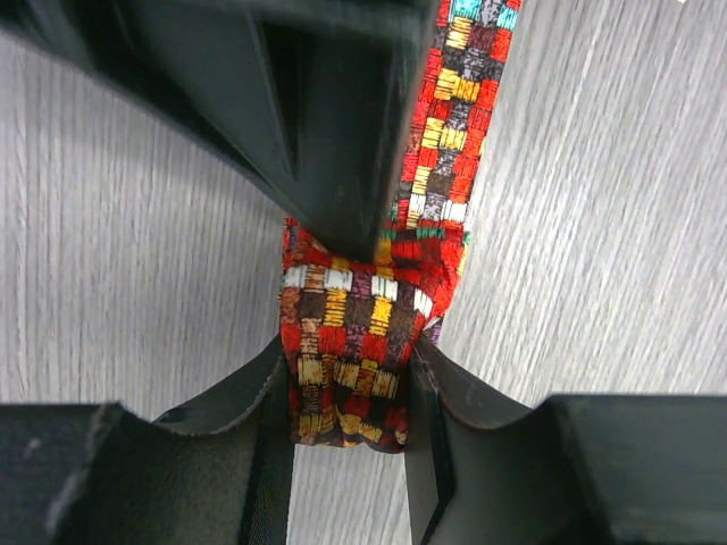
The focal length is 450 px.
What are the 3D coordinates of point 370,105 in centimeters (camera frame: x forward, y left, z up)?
(7.7, -0.1, 2.9)

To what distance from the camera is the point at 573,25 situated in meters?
0.132

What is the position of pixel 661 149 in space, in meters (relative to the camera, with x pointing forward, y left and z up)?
(0.141, -0.095, 0.040)

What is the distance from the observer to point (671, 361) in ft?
0.523

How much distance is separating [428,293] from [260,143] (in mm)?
54

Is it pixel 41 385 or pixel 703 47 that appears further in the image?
pixel 41 385

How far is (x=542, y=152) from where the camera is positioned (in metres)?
0.141

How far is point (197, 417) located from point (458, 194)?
0.292ft

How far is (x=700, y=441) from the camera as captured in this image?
33mm

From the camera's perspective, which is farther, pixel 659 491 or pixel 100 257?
pixel 100 257

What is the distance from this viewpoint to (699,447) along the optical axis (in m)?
0.032

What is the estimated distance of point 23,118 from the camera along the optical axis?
0.137 m

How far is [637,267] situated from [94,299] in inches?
7.31

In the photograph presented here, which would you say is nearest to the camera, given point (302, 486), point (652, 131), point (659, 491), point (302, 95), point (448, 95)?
point (659, 491)

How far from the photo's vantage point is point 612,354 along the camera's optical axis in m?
0.158

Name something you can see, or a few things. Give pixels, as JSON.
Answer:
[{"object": "rolled red tie", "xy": [347, 363]}]

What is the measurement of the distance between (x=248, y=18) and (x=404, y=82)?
0.091ft

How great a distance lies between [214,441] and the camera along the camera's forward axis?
5.2 centimetres
